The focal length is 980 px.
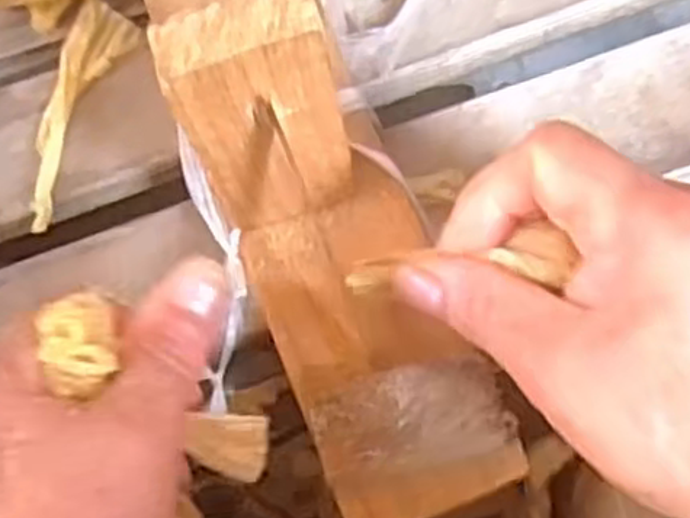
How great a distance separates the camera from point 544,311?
0.256 meters

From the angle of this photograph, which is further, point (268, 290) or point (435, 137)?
point (435, 137)

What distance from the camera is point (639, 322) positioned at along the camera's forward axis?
9.29 inches

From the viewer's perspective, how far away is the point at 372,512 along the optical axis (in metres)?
0.296

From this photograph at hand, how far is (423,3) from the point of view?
38.6 centimetres

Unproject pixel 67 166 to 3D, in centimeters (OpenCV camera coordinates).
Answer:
(-10.2, -3.4, 36.3)

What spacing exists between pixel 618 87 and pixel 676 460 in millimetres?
178

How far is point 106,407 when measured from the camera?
0.243 m

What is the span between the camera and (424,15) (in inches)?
15.10

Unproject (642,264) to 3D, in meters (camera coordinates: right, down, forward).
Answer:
(0.071, 0.001, 0.235)

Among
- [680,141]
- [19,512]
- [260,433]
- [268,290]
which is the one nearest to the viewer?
[19,512]

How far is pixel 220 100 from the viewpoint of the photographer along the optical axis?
0.252 meters

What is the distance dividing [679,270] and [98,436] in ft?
0.470

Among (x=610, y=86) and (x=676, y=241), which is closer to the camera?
(x=676, y=241)

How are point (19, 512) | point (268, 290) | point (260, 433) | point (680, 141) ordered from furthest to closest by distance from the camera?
1. point (680, 141)
2. point (268, 290)
3. point (260, 433)
4. point (19, 512)

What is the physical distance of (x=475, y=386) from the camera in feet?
0.972

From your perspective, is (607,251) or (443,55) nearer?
(607,251)

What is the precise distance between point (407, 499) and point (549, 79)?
169 millimetres

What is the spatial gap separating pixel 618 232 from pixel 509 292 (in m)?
0.037

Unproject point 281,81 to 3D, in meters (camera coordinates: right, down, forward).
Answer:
(-0.016, -0.046, 0.253)

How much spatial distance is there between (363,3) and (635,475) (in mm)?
221

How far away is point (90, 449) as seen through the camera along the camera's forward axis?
0.235m

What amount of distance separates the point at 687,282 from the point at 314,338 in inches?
4.96
